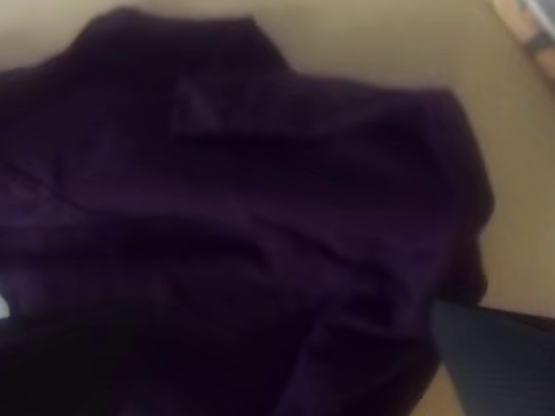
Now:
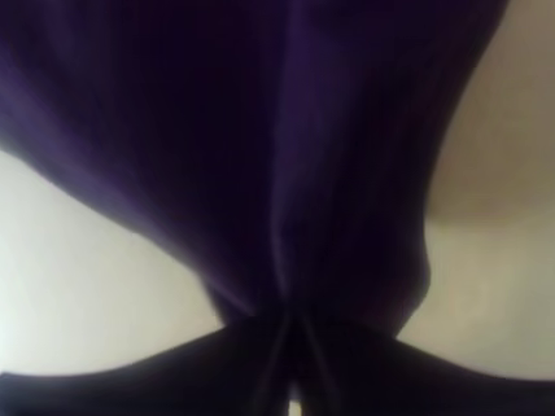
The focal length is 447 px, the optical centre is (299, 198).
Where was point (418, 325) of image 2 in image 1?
out of view
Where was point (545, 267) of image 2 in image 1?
out of view
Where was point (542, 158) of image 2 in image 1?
out of view
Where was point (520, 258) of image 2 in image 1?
out of view
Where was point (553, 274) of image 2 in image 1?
out of view
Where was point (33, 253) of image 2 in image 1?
out of view
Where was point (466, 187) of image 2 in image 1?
out of view
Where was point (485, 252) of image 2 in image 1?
out of view
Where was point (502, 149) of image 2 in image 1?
out of view
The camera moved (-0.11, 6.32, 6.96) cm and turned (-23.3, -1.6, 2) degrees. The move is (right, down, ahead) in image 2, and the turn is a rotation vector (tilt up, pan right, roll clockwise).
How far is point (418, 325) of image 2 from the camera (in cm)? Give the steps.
Same point in image 1: out of view, so can't triangulate
Depth by eye ≈ 17.3 cm
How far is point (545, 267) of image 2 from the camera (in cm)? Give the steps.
Same point in image 1: out of view, so can't triangulate
Depth by eye ≈ 16.4 cm
